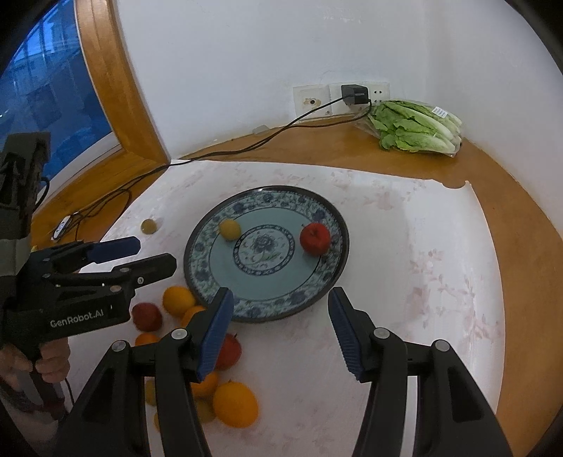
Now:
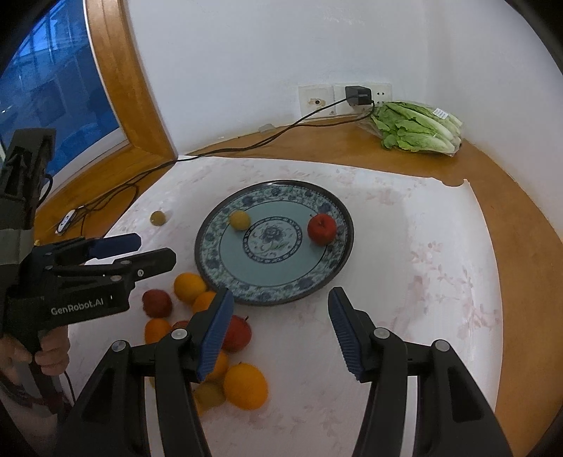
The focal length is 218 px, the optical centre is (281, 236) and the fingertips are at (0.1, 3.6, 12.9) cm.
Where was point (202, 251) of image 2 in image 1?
[192, 263]
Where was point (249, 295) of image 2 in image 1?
[239, 310]
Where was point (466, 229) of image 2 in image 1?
[468, 234]
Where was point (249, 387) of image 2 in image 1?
[239, 405]
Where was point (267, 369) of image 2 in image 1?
[258, 388]
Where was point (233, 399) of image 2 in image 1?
[223, 417]
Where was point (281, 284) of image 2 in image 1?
[272, 298]
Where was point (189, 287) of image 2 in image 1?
[178, 300]
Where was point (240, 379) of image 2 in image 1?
[230, 397]
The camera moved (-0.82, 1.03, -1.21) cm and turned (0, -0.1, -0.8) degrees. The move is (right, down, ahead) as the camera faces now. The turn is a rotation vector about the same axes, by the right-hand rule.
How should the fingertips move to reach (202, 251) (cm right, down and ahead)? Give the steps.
Same point in image 1: (192, 263)
Lens distortion: small
Corrected for the turn = (192, 263) rotated by (0, 0.1, 0.8) degrees = (192, 262)
Disparity in y = 262 − 251 = 11 px
Pixels from centre = 262 − 236 = 26 px
Depth = (focal length × move down − pixels from centre × move ahead) / disparity = (218 × 1.03 − 26 × (-1.21)) / 11 = (224.54 − (-31.46)) / 11 = 256 / 11 = 23.3 cm
Right of the camera ≈ -8.9 cm
Down from the camera ≈ 1.7 cm
Offset = (right, down, depth) − fingertips = (-8.9, 1.7, 23.3) − (0.1, 3.6, 12.9) = (-9.0, -1.9, 10.4) cm
Between the fingers? no
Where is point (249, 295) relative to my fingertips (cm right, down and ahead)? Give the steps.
Same point in image 1: (239, 310)
Lens distortion: too large to triangulate
Depth ≈ 19.3 cm
Right of the camera ≈ -2.9 cm
Down from the camera ≈ 5.4 cm
Offset = (right, down, depth) − fingertips = (-2.9, 5.4, 19.3) − (0.1, 3.6, 12.9) = (-3.0, 1.8, 6.4) cm
Between the fingers? no
